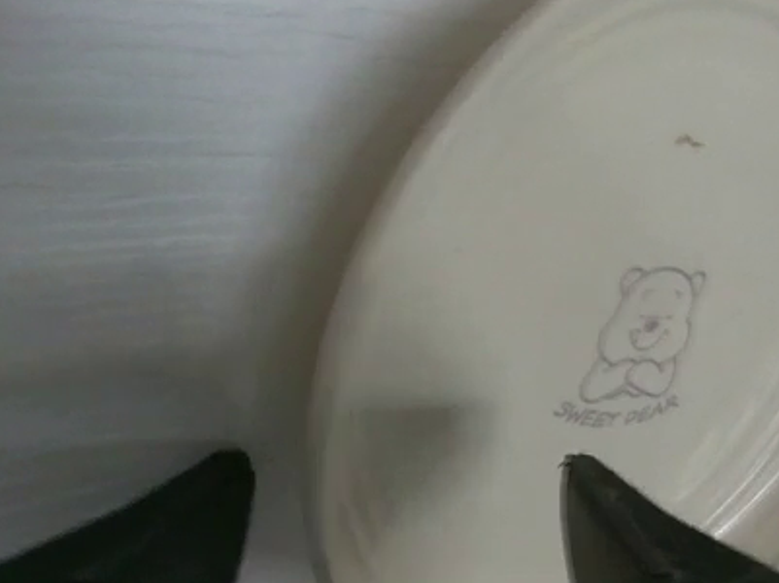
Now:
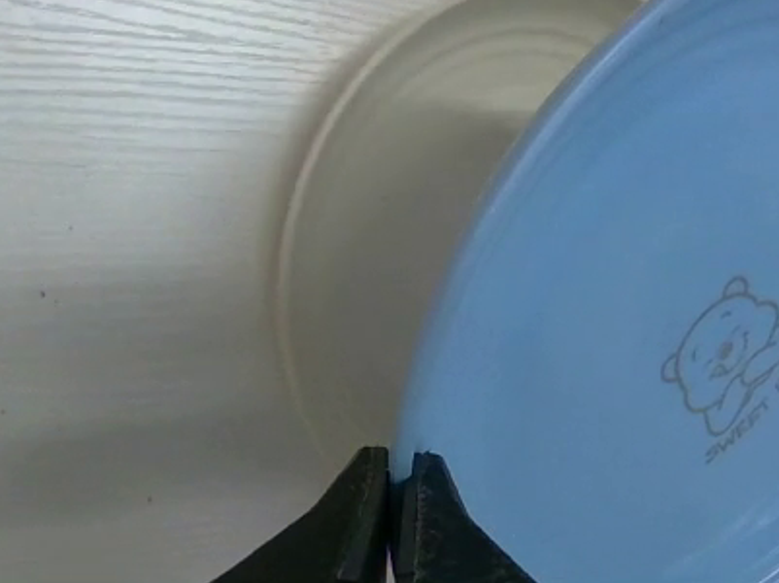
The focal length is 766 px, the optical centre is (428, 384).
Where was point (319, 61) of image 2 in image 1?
[375, 25]
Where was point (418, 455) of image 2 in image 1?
on the gripper
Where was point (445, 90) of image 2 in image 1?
[576, 70]
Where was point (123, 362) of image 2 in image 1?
hidden
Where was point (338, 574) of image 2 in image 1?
on the gripper
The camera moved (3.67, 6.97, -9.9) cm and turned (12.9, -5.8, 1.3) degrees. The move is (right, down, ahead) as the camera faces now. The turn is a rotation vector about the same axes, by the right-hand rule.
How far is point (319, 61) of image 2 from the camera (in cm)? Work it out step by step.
Same point in image 1: (375, 25)
Lens distortion: small
Without the rotation = (375, 25) rotated by (-12.9, 5.8, -1.3) degrees = (448, 219)
Disparity in y = 219 - 61 = 158 px
Pixels from centre = 219 - 384 = -165 px
Depth = (focal length × move down - pixels from centre × move ahead) / disparity = (766 × 6.97 - (-165) × (-9.9)) / 158 = (5339.02 - 1633.5) / 158 = 3705.52 / 158 = 23.5 cm
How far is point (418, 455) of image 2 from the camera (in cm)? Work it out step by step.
Same point in image 1: it moves with the camera, so can't triangulate
Depth ≈ 13.7 cm
